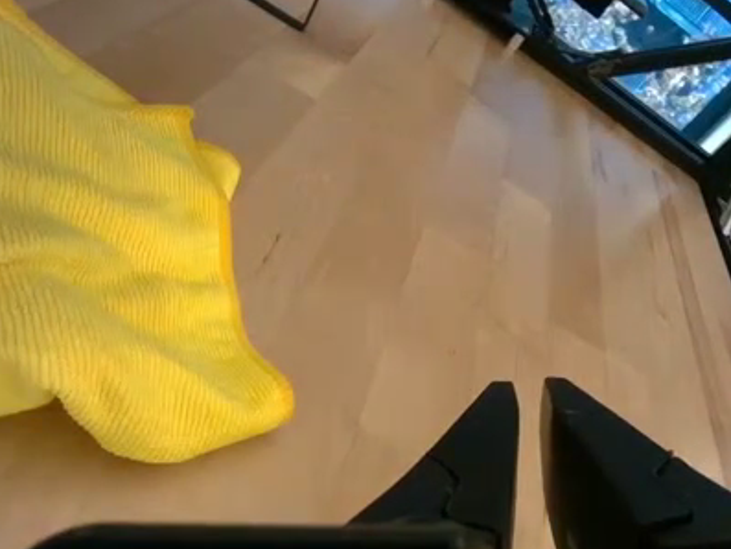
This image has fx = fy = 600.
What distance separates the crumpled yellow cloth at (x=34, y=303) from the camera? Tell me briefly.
Roughly 18.5 cm.
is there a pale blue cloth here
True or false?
False.
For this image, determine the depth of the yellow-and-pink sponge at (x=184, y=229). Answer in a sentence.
This image doesn't seem to have a yellow-and-pink sponge in it.
